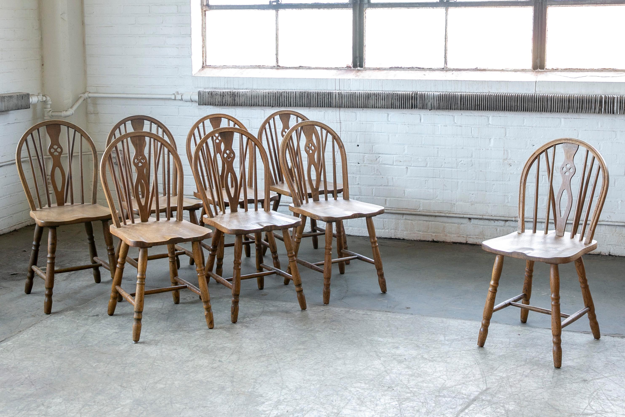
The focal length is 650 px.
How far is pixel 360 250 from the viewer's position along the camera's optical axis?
4.19 metres

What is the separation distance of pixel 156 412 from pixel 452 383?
42.3 inches

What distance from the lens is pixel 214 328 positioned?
116 inches

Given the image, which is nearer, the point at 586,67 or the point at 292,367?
the point at 292,367

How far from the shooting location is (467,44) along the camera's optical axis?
4336mm

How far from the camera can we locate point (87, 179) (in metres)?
4.97

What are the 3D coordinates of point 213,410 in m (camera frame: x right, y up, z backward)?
(-0.34, -0.70, -2.25)

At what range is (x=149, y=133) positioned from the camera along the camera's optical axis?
3.04m

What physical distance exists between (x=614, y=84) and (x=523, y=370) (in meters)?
2.17

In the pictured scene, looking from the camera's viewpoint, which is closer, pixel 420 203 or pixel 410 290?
pixel 410 290

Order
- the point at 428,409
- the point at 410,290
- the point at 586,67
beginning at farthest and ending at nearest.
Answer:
the point at 586,67 → the point at 410,290 → the point at 428,409

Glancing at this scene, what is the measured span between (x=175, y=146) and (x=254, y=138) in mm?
753

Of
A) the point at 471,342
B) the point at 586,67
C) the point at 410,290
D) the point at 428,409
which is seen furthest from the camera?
the point at 586,67

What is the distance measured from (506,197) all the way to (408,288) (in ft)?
3.75

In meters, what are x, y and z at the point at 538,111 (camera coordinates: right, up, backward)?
(1.40, 0.60, -4.02)

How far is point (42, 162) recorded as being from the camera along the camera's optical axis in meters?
3.47

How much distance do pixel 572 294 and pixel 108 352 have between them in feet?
7.46

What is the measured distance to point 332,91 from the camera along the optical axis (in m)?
4.39

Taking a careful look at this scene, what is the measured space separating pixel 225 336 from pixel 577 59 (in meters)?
2.90

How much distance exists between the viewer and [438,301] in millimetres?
3264

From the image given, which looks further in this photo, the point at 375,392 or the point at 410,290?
the point at 410,290

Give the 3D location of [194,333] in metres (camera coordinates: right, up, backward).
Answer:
(-0.52, -0.55, -2.88)

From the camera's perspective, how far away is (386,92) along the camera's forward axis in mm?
4297
